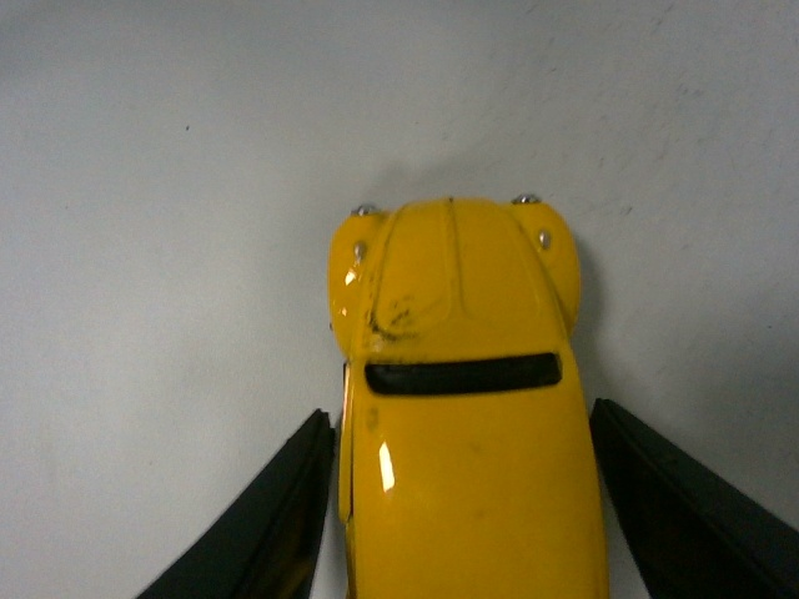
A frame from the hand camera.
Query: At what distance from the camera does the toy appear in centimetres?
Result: The depth is 8.1 centimetres.
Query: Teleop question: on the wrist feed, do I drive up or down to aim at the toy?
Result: That's a move up.
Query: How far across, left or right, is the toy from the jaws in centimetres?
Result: 0.2 centimetres to the right to line up with the toy.
